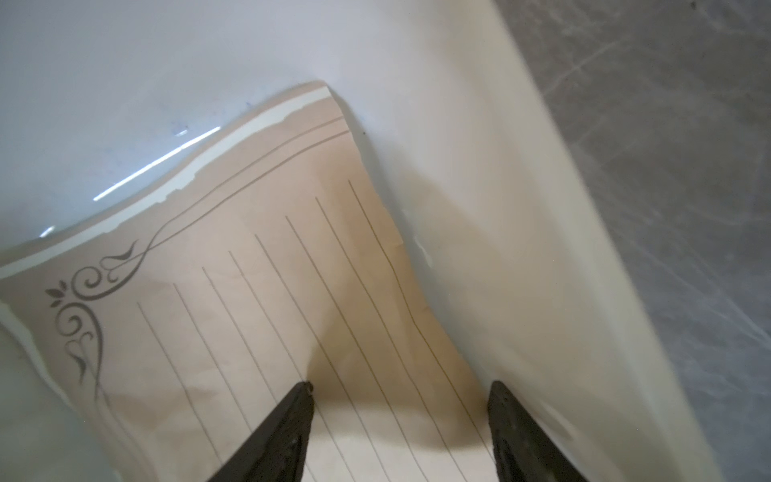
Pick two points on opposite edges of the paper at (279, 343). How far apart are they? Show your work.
True size ≈ 12.9 cm
Edge pixels: (99, 437), (413, 275)
Size in the image = √((413 - 99)² + (437 - 275)²) = 353 px
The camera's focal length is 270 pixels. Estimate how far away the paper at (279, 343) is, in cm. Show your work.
Depth = focal length · true size / size in the image = 270 · 12.9 / 353 = 9.9 cm
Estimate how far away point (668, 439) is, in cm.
10.9
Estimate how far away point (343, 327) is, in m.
0.103
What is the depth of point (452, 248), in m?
0.105
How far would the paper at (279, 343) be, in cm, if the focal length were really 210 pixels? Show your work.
Depth = focal length · true size / size in the image = 210 · 12.9 / 353 = 7.7 cm
